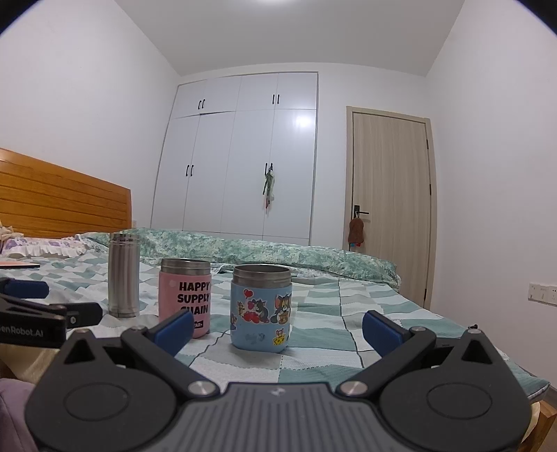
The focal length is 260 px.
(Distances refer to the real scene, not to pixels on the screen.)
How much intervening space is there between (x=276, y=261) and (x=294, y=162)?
1.56 metres

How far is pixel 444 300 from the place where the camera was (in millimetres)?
1963

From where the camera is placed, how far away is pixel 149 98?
2240 millimetres

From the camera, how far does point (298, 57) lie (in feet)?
7.79

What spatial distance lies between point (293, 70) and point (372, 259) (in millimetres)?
2464

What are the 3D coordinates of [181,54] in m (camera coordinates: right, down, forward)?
(-1.202, -2.355, 2.268)

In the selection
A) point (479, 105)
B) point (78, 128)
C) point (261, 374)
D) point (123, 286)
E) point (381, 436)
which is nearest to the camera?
point (381, 436)

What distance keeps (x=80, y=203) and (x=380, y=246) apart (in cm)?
262.8

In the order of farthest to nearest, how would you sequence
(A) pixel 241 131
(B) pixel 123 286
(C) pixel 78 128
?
(A) pixel 241 131, (C) pixel 78 128, (B) pixel 123 286

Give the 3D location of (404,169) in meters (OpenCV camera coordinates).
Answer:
(1.209, -0.801, 2.272)

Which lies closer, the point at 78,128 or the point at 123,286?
the point at 123,286

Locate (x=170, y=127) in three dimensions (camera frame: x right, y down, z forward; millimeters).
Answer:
(-1357, -1496, 2673)

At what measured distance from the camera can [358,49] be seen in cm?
210.2

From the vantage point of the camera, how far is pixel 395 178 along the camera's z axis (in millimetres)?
2287

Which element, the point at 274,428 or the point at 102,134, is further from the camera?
the point at 102,134

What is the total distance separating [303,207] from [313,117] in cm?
97.7

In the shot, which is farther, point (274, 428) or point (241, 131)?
point (241, 131)

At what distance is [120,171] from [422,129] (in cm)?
310.9

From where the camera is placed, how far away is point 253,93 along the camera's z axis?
2.52m

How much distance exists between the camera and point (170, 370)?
62mm

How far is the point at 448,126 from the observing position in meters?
1.88

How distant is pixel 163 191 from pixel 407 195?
8.457 feet

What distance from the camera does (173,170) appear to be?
2642 mm
